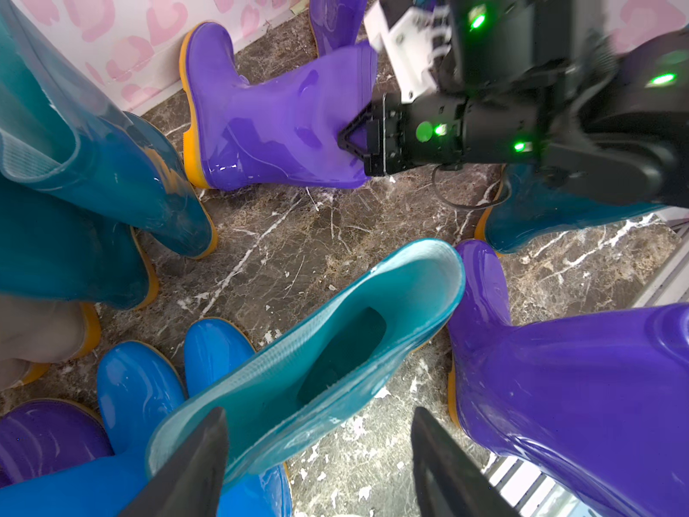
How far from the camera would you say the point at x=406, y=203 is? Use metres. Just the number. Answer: 0.467
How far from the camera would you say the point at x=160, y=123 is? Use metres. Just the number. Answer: 0.447
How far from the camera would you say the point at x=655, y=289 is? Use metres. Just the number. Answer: 0.482
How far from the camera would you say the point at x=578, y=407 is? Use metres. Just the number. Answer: 0.224
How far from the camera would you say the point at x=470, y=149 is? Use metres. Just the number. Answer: 0.238
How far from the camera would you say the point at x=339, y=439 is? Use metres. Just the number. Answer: 0.375
